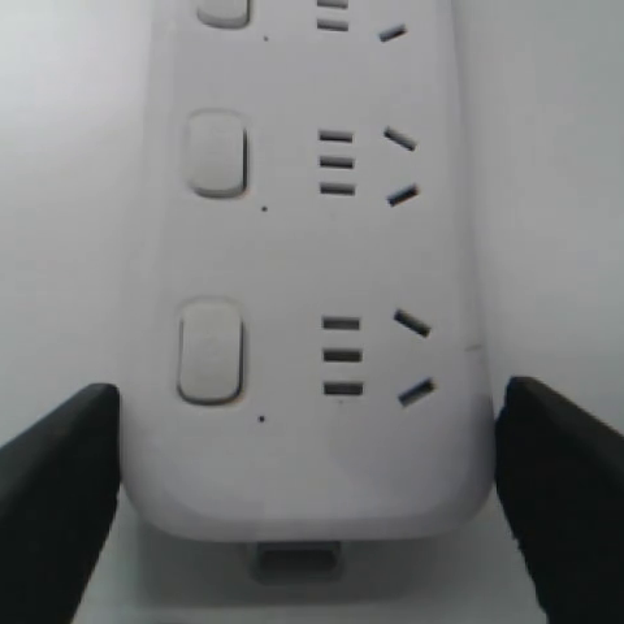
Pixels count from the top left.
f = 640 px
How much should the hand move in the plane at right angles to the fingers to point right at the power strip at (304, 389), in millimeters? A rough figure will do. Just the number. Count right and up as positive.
[-2, +12]
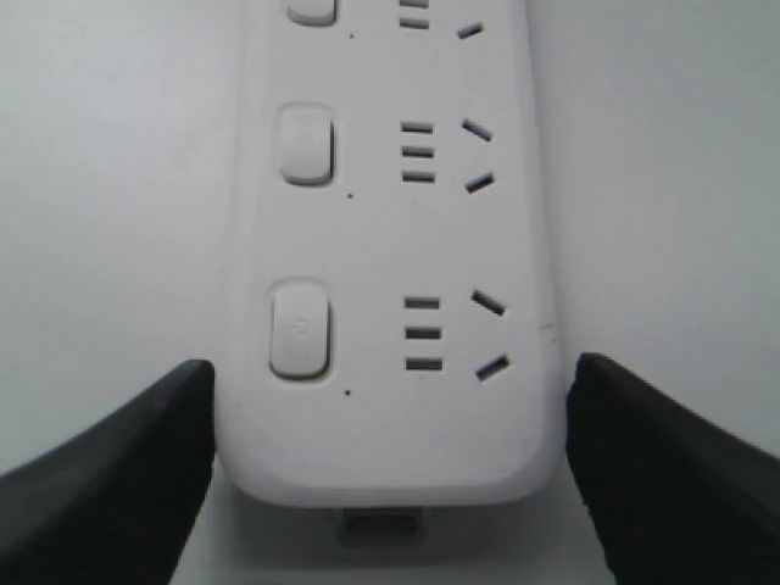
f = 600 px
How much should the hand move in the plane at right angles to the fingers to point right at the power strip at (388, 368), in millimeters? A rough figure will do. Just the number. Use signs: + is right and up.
[-2, +11]
